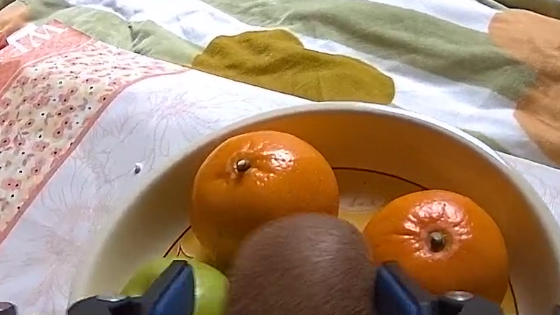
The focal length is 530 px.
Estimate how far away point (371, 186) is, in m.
0.248
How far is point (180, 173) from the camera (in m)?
0.246
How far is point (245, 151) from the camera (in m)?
0.214
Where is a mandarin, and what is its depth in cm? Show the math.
Position in the image: (262, 176)
Endpoints: (190, 221), (323, 156)
Apparent size = √((323 − 190)² + (221 − 156)²) = 148 px
True size ≈ 6.1 cm
Distance = focal length × true size / apparent size = 530 × 6.1 / 148 = 21.8 cm
